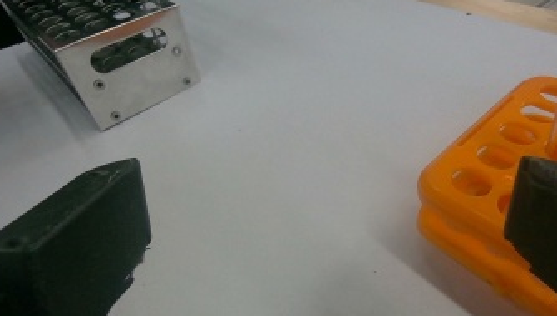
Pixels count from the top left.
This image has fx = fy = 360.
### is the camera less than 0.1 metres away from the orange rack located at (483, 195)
No.

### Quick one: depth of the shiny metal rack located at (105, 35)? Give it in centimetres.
28.6 centimetres.

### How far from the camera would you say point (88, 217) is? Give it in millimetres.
66 millimetres.

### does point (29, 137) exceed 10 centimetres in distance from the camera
Yes.

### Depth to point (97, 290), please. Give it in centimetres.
6.7 centimetres.

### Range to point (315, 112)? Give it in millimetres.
295 millimetres.

